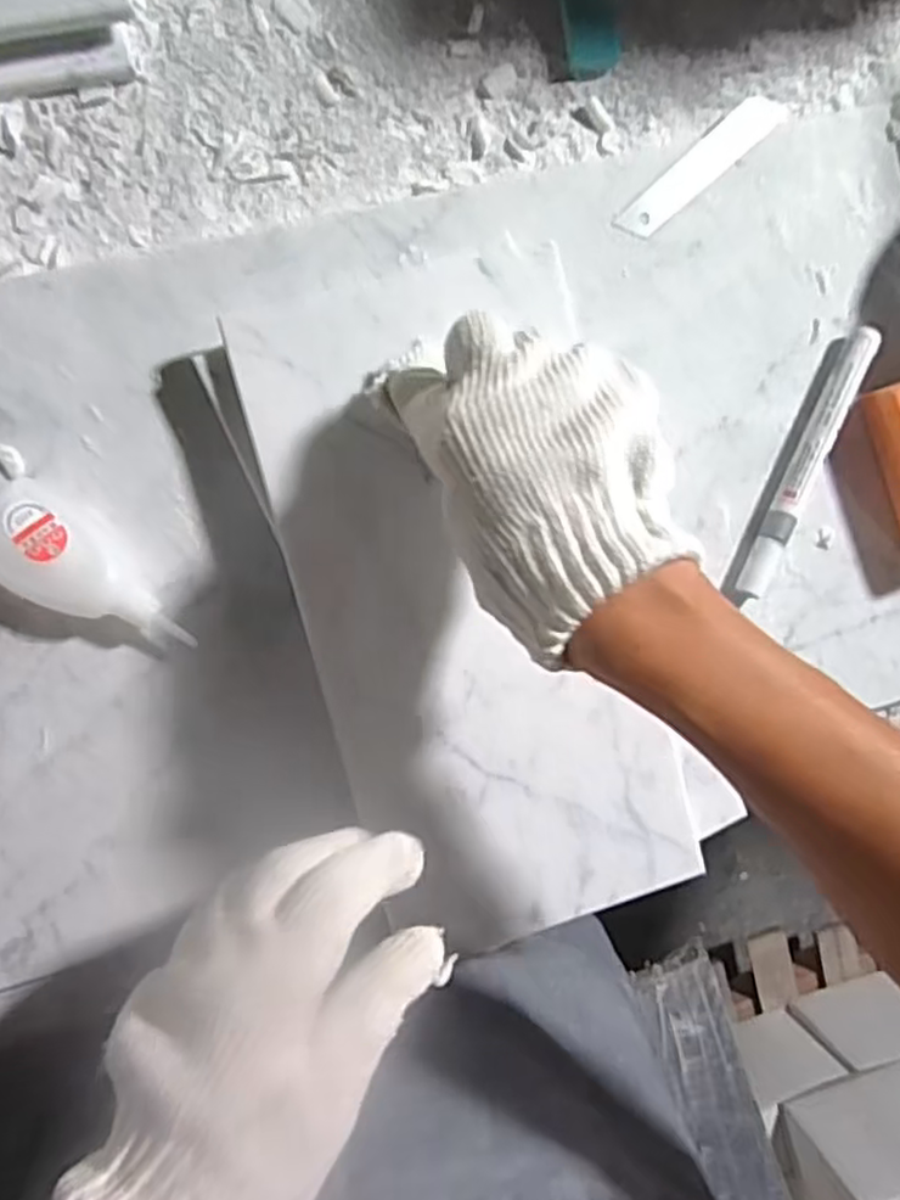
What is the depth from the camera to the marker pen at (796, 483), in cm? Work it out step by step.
Opposite edges: (870, 325), (739, 606)
True size across the view: about 15.6 cm
Size in pixels = sqrt((870 - 739)^2 + (606 - 325)^2) = 310 px
Focal length: about 840 px
Distance = focal length * true size / size in pixels = 840 * 15.6 / 310 = 42.3 cm
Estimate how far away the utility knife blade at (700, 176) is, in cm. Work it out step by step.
Opposite edges: (624, 232), (775, 101)
True size across the view: about 10.0 cm
Size in pixels = sqrt((775 - 624)^2 + (232 - 101)^2) = 200 px
Distance = focal length * true size / size in pixels = 840 * 10.0 / 200 = 42.0 cm
